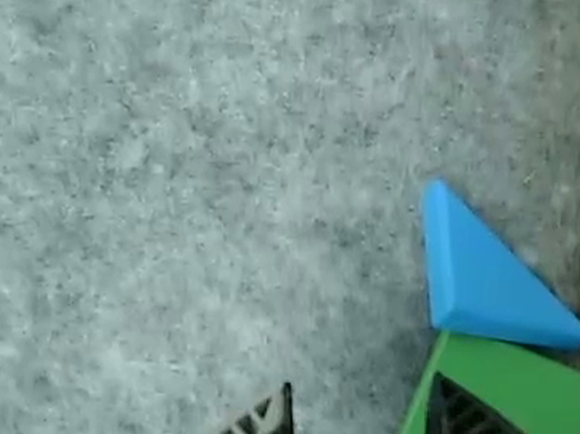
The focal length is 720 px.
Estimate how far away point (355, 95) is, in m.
0.17
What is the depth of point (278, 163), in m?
0.17
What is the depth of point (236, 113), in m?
0.17
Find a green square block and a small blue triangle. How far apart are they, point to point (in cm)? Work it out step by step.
Green square block: pixel (540, 394), depth ≈ 15.0 cm
Small blue triangle: pixel (484, 293), depth ≈ 15.0 cm
Difference across the image ≈ 2.4 cm
Depth difference = 15.0 - 15.0 = 0.0 cm
Distance = √(difference across the image² + depth difference²) = √(2.4² + 0.0²) = 2.4 cm
